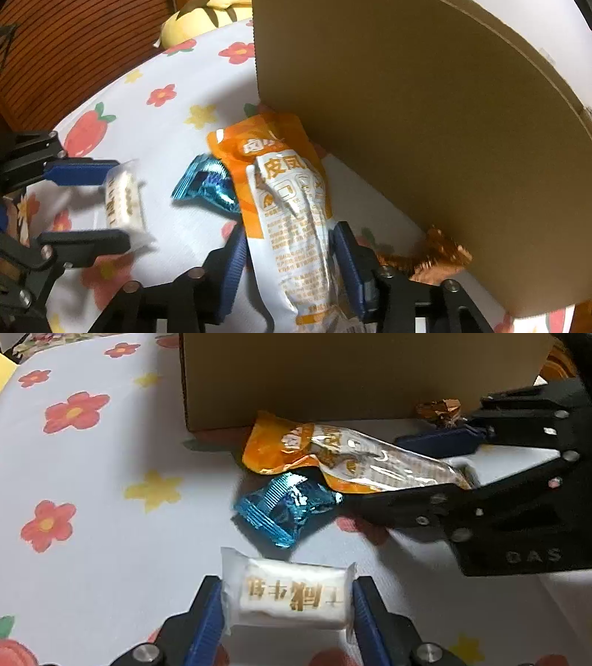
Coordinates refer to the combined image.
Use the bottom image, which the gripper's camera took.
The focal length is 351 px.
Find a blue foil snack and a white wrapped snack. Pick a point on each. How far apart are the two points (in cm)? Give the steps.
Blue foil snack: pixel (283, 511), depth ≈ 16.3 cm
White wrapped snack: pixel (288, 602), depth ≈ 11.3 cm
Difference in the image plane ≈ 2.8 cm
Depth difference = 16.3 − 11.3 = 5.0 cm
Straight-line distance = √(difference in the image plane² + depth difference²) = √(2.8² + 5.0²) = 5.7 cm
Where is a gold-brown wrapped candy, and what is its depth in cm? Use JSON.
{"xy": [439, 411], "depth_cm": 23.8}
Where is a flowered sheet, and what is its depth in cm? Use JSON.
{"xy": [78, 516], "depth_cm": 16.0}
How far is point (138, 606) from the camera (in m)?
0.134
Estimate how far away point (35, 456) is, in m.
0.184
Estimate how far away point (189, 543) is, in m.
0.159
